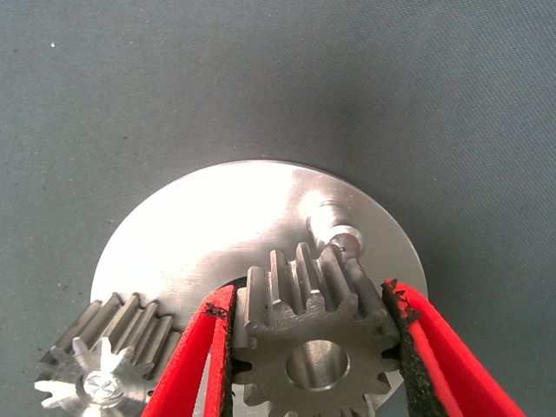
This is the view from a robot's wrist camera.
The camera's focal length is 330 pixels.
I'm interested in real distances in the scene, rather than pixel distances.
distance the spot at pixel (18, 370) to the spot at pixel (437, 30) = 22.2 centimetres
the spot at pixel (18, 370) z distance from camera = 14.9 centimetres
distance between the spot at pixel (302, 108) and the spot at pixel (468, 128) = 6.3 centimetres
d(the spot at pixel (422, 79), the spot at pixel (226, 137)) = 7.4 centimetres
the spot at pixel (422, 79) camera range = 12.0 centimetres
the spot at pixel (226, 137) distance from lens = 12.3 centimetres
